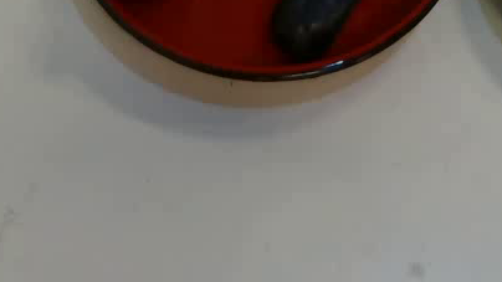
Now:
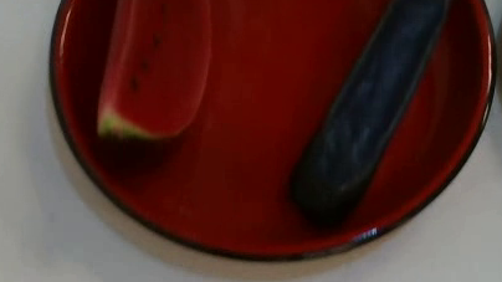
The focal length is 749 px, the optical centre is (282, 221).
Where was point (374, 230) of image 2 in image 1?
[343, 61]
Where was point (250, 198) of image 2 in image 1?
[238, 35]
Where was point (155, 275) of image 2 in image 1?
[149, 94]
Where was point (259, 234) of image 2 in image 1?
[243, 66]
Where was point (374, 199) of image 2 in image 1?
[348, 43]
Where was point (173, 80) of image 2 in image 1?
out of view
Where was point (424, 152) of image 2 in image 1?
[397, 6]
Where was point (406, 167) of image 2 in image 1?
[380, 19]
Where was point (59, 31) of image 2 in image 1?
out of view
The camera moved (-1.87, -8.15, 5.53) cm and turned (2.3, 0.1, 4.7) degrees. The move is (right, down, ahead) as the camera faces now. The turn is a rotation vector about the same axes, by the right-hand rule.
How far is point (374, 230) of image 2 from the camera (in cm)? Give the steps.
Same point in image 1: (343, 61)
Lens distortion: small
With the camera's turn undone = (343, 61) rotated by (-2.3, -0.1, -4.7) degrees = (329, 88)
Shift in y = 88 - 230 = -142 px
Pixels from centre = 88 - 221 = -133 px
Depth = (focal length · move down - pixels from centre · move ahead) / shift = (749 · (-8.15) - (-133) · 5.53) / (-142) = (-6104.35 - (-735.49)) / (-142) = -5368.86 / (-142) = 37.8 cm
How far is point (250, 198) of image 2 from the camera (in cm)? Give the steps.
Same point in image 1: (238, 35)
Lens distortion: small
With the camera's turn undone = (238, 35) rotated by (-2.3, -0.1, -4.7) degrees = (223, 71)
Shift in y = 71 - 198 = -127 px
Pixels from centre = 71 - 221 = -150 px
Depth = (focal length · move down - pixels from centre · move ahead) / shift = (749 · (-8.15) - (-150) · 5.53) / (-127) = (-6104.35 - (-829.5)) / (-127) = -5274.85 / (-127) = 41.5 cm
